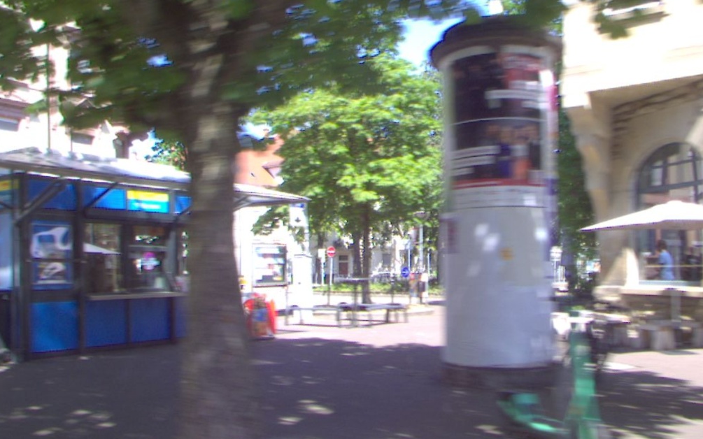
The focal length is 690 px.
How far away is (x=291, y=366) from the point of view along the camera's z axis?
971 centimetres

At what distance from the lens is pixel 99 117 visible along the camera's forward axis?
473 cm

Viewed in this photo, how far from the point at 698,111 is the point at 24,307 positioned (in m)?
11.0

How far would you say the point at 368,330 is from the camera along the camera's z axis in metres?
15.0

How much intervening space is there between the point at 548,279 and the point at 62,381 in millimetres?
6040

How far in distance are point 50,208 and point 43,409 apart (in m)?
4.37

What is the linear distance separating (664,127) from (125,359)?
979 centimetres

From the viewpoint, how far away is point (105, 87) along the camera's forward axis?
3.98 metres

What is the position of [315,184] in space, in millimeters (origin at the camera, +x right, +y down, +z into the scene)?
(-998, -958, 20041)

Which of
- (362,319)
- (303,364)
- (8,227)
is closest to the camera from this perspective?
(303,364)

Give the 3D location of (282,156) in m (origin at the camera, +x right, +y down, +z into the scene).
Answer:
(-2.13, -1.89, 22.07)

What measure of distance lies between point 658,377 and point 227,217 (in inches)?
248

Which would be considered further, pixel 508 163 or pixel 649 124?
pixel 649 124

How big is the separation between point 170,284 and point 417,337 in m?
4.63

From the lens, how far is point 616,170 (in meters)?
13.2

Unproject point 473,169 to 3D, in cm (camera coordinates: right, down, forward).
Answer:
(139, -54, 782)

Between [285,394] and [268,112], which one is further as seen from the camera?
[285,394]

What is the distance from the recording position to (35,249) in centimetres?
1049

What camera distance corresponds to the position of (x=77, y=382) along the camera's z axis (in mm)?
8524

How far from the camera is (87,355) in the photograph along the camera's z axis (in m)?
10.8

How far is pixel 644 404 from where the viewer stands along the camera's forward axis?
21.7 feet

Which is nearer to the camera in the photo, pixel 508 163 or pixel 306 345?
pixel 508 163

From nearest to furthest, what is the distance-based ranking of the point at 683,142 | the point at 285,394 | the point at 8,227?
the point at 285,394, the point at 8,227, the point at 683,142
